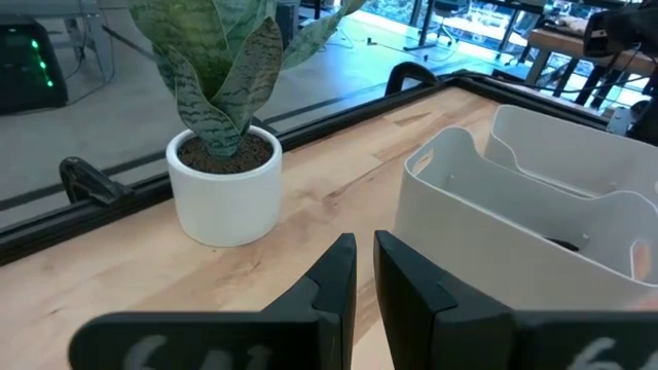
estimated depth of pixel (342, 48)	3990 mm
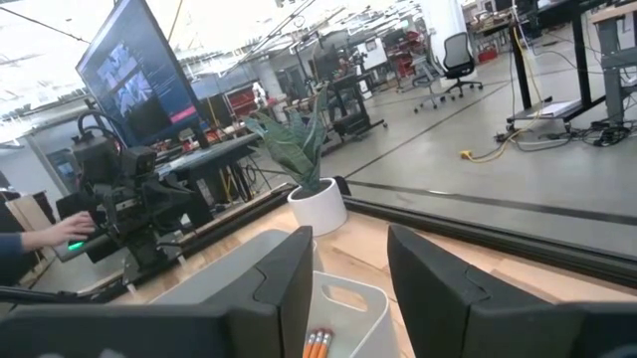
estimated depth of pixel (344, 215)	598 mm
